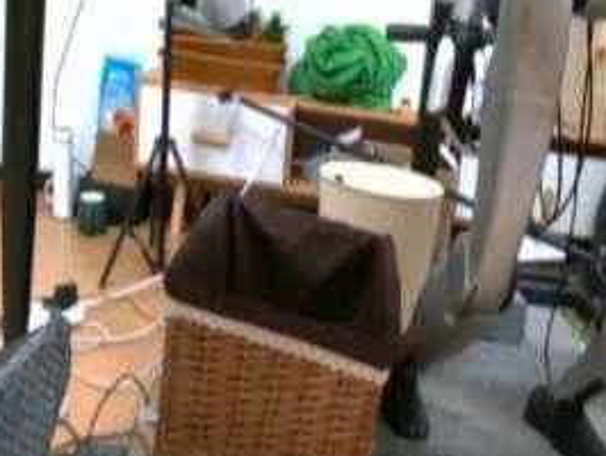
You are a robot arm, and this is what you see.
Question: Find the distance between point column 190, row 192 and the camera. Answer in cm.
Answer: approximately 241.6 cm

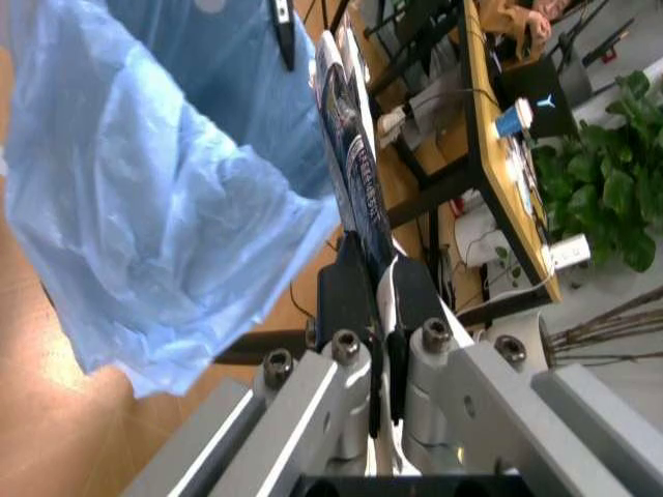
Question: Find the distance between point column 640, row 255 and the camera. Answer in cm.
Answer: approximately 209.8 cm

